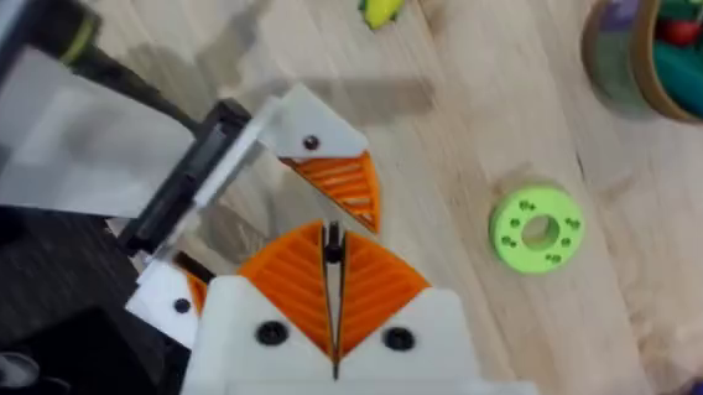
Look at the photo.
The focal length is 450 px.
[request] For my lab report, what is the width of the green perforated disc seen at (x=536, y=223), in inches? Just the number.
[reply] 3.6
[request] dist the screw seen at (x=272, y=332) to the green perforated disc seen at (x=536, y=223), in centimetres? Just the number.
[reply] 40.1
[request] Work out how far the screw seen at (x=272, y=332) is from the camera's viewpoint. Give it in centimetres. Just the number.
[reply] 14.3
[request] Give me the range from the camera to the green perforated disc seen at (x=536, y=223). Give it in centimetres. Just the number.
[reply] 46.5
